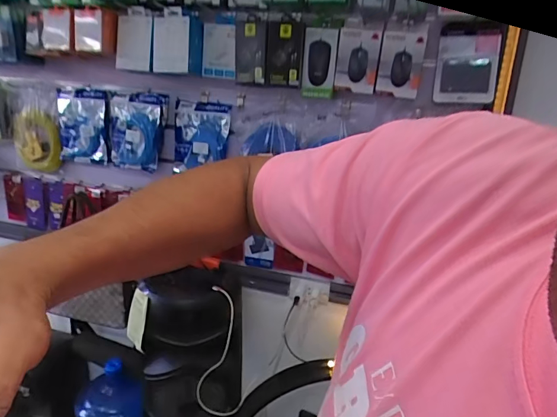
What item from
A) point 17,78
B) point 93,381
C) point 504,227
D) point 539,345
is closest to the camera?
point 539,345

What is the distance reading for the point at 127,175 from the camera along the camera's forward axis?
122.1cm

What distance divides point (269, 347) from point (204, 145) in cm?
59.8

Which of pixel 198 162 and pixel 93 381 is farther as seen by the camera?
pixel 93 381

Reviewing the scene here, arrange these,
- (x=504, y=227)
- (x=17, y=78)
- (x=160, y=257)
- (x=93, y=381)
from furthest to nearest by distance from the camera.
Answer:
(x=93, y=381)
(x=17, y=78)
(x=160, y=257)
(x=504, y=227)

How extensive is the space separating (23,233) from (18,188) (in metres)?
0.191

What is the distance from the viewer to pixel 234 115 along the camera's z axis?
112.4 cm

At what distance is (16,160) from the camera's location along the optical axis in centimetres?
131.7

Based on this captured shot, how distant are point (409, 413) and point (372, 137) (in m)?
0.187

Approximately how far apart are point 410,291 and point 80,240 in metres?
0.221

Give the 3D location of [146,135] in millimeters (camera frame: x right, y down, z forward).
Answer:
(-359, -198, 1133)

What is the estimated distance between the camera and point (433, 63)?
937 mm

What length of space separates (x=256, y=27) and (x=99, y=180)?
0.662 meters

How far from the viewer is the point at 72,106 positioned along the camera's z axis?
117.5cm

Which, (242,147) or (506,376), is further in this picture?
(242,147)

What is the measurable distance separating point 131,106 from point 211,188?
0.854m

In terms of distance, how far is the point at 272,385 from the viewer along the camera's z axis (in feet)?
3.503

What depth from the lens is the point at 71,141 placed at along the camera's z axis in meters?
1.209

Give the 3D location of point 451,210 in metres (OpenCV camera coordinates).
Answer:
(0.100, 0.001, 0.241)

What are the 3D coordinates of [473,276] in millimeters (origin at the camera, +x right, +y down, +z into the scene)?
(102, 36, 220)

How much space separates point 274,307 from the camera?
123.3cm

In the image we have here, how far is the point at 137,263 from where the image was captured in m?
0.334
